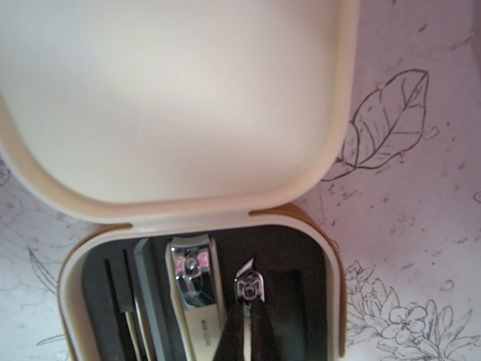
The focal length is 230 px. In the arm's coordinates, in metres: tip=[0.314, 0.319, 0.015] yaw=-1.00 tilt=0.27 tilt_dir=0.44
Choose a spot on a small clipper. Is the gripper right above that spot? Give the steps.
Small clipper: pixel (249, 284)
Where the gripper would land: (247, 291)
Error right in the image: about 0.000 m
Error up in the image: about 0.013 m
Image right, in the arm's axes = (cos(yaw), sin(yaw)) = (cos(-1.00), sin(-1.00)) = (0.540, -0.841)
Image up, in the arm's axes = (-sin(yaw), cos(yaw)) = (0.841, 0.540)
Move = error right * image right + error up * image up = 0.000 * (0.540, -0.841) + 0.013 * (0.841, 0.540) = (0.011, 0.007) m
Goal = tip + move = (0.314, 0.319) + (0.011, 0.007) = (0.325, 0.326) m
Length of the move = sqrt(0.011^2 + 0.007^2) = 0.013 m
Lined up (within 0.02 m)? 0.013 < 0.02, so yes
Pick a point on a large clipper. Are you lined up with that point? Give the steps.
Large clipper: pixel (203, 333)
Where the gripper would land: (247, 291)
Error right in the image: about -0.019 m
Error up in the image: about -0.005 m
Image right, in the arm's axes = (cos(yaw), sin(yaw)) = (cos(-1.00), sin(-1.00)) = (0.540, -0.841)
Image up, in the arm's axes = (-sin(yaw), cos(yaw)) = (0.841, 0.540)
Move = error right * image right + error up * image up = -0.019 * (0.540, -0.841) + (-0.005) * (0.841, 0.540) = (-0.014, 0.013) m
Goal = tip + move = (0.314, 0.319) + (-0.014, 0.013) = (0.300, 0.332) m
Length of the move = sqrt((-0.014)^2 + 0.013^2) = 0.019 m
Lined up (within 0.02 m)? 0.019 < 0.02, so yes
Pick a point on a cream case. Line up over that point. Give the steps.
Cream case: pixel (69, 288)
Where the gripper would land: (247, 291)
Error right in the image: about -0.067 m
Error up in the image: about 0.016 m
Image right, in the arm's axes = (cos(yaw), sin(yaw)) = (cos(-1.00), sin(-1.00)) = (0.540, -0.841)
Image up, in the arm's axes = (-sin(yaw), cos(yaw)) = (0.841, 0.540)
Move = error right * image right + error up * image up = -0.067 * (0.540, -0.841) + 0.016 * (0.841, 0.540) = (-0.023, 0.065) m
Goal = tip + move = (0.314, 0.319) + (-0.023, 0.065) = (0.291, 0.384) m
Length of the move = sqrt((-0.023)^2 + 0.065^2) = 0.069 m
Lined up already (within 0.02 m)? 0.069 >= 0.02, so no
